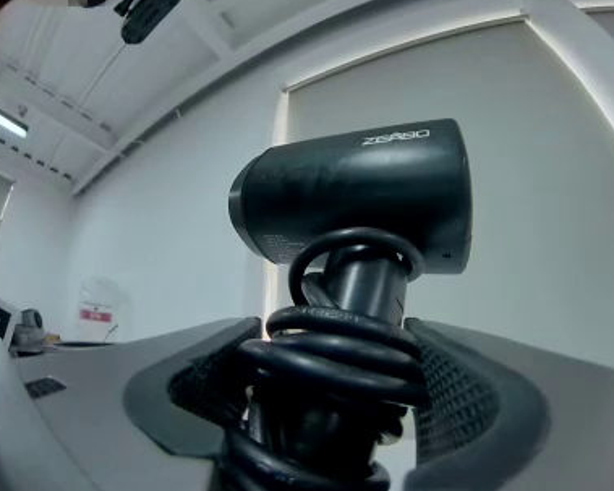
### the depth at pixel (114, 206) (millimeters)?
2141 millimeters.

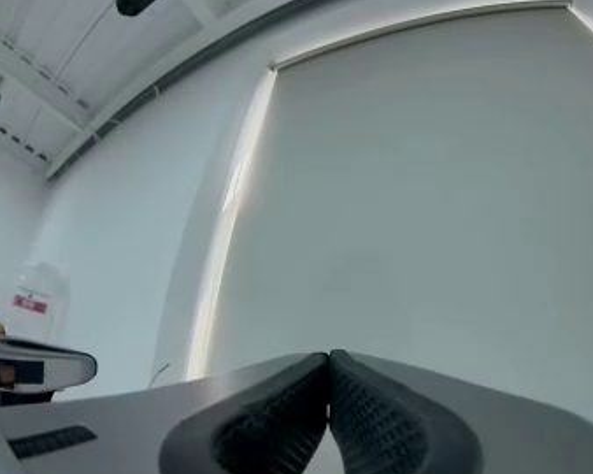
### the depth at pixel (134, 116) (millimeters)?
1982 millimeters.

